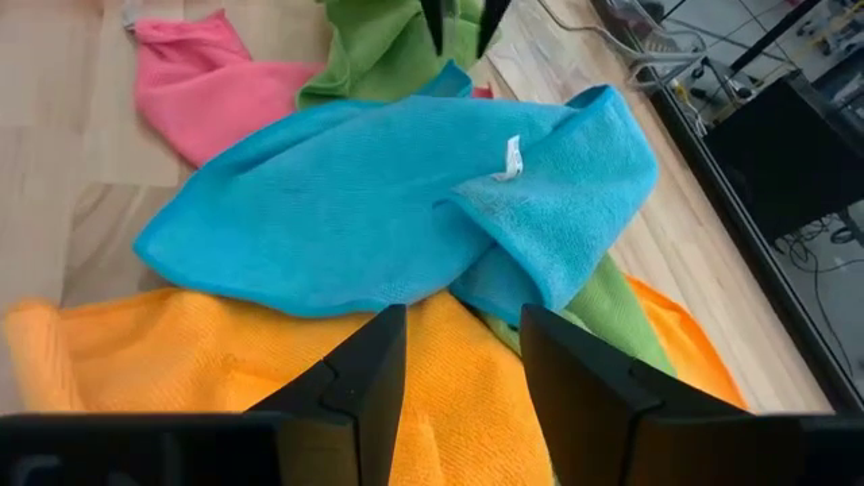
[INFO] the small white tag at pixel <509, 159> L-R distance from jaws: right: 2.9 cm
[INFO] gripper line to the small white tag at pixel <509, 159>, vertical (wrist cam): up: 1.9 cm
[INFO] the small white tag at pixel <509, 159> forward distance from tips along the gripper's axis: 12.5 cm
